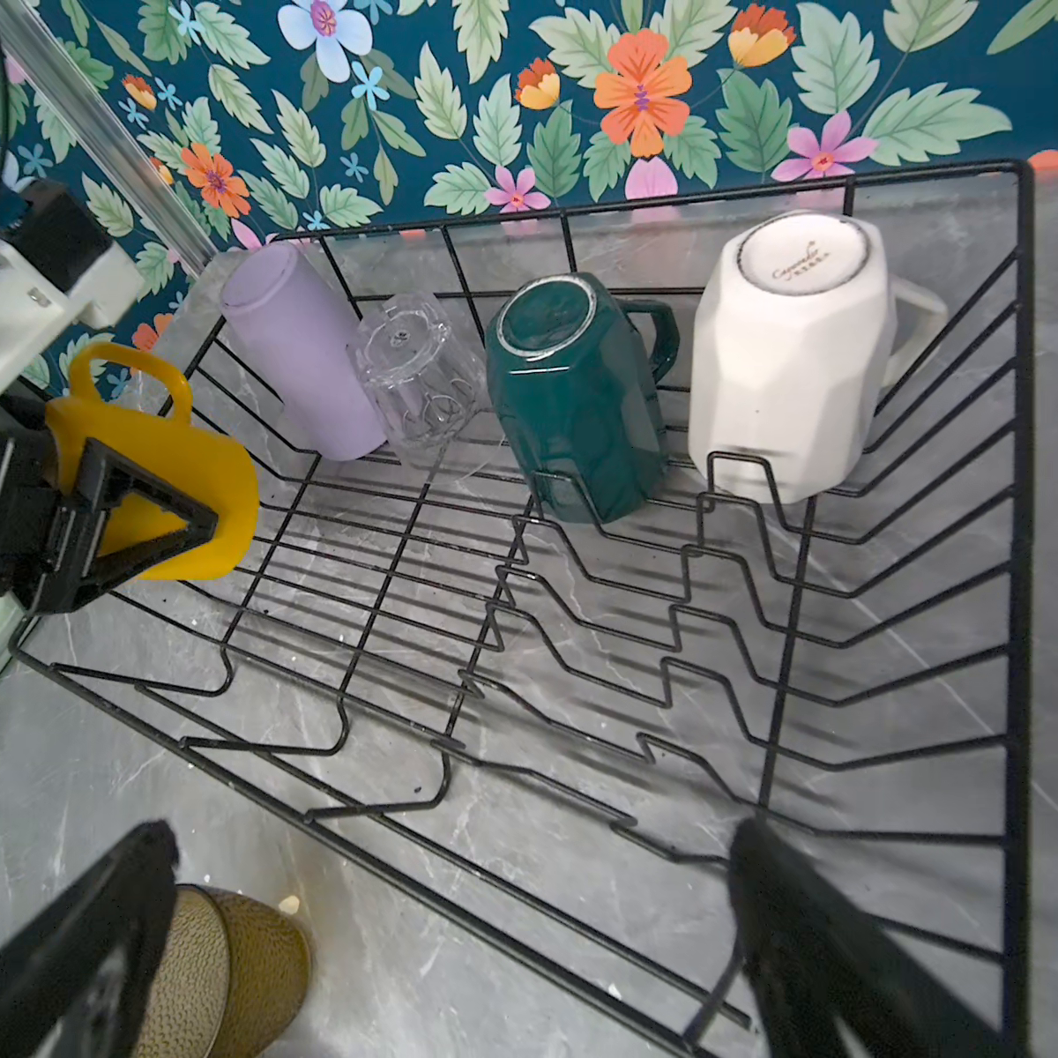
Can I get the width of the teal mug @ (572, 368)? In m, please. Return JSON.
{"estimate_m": 0.086}
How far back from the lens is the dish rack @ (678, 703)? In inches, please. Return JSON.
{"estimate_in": 11.9}
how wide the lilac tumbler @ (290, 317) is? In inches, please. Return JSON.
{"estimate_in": 2.8}
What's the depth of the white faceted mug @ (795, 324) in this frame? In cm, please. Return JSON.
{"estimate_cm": 22.7}
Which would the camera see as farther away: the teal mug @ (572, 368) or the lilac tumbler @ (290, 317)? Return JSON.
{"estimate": "lilac tumbler"}
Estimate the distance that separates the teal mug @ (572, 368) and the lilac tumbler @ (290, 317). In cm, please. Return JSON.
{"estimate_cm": 19.1}
